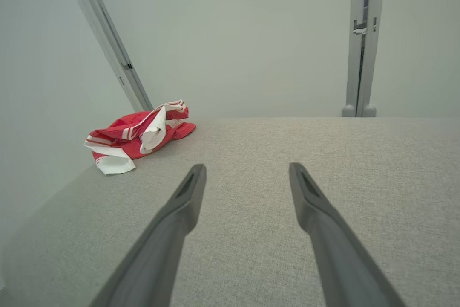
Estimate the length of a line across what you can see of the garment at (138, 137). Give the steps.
Actual size ≈ 25.3 cm
Opposite edges: (95, 159), (188, 113)
Size in the image = √((188 − 95)² + (159 − 113)²) = 104 px
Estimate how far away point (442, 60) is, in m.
0.558
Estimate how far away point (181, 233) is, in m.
0.076
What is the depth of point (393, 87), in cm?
65.2
